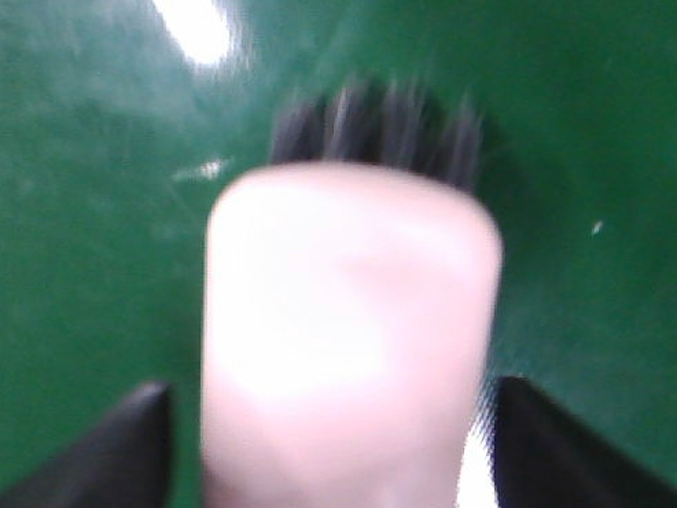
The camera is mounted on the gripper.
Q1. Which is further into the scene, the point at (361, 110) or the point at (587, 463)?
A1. point at (361, 110)

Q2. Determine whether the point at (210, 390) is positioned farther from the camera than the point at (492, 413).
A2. No

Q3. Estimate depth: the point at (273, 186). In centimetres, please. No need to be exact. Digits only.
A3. 10

